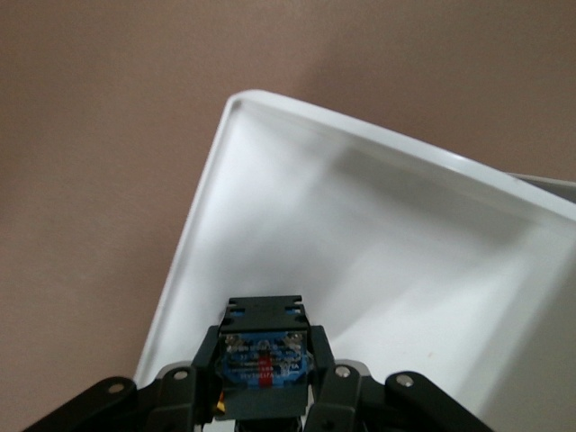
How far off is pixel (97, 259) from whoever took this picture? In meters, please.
0.230 meters

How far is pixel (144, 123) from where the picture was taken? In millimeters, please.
212 millimeters

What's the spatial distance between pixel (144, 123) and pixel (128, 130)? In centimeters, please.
1.1 centimeters

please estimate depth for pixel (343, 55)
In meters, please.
0.216 meters

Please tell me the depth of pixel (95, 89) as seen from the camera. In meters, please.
0.205 meters

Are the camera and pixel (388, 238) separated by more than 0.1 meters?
Yep

